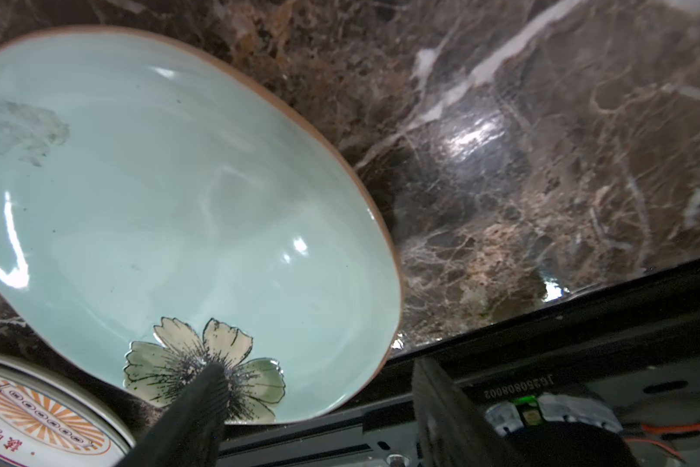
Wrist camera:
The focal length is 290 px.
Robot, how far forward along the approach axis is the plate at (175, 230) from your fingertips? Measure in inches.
2.3in
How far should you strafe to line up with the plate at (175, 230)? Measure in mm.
left: 67mm
